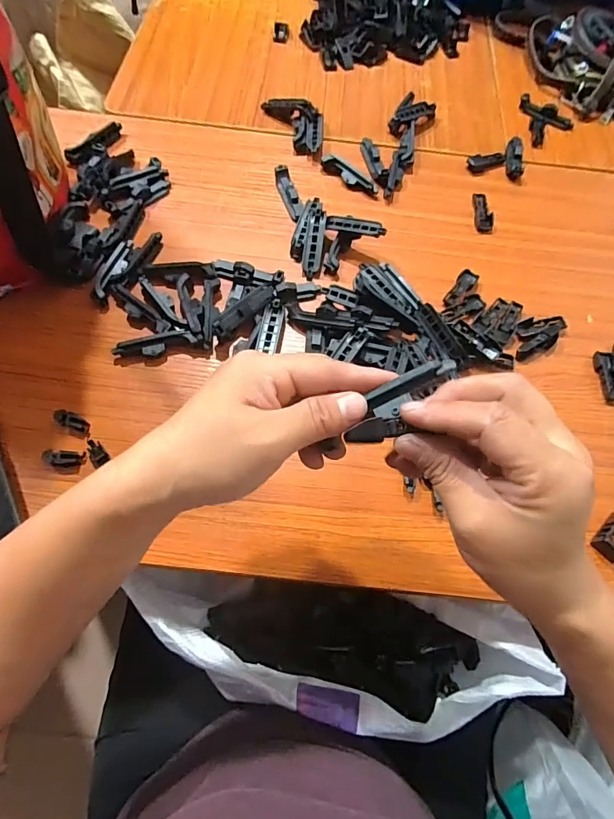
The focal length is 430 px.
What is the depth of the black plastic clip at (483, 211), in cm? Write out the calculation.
Endpoints: (481, 193), (485, 234)
Real size: about 4.6 cm
Apparent size = sqrt((485 - 481)^2 + (234 - 193)^2) = 41 px
Depth = focal length * real size / apparent size = 430 * 4.6 / 41 = 48.2 cm
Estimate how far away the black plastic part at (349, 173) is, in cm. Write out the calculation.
Endpoints: (322, 158), (376, 196)
Real size: about 7.6 cm
Apparent size = sqrt((376 - 322)^2 + (196 - 158)^2) = 66 px
Depth = focal length * real size / apparent size = 430 * 7.6 / 66 = 49.5 cm
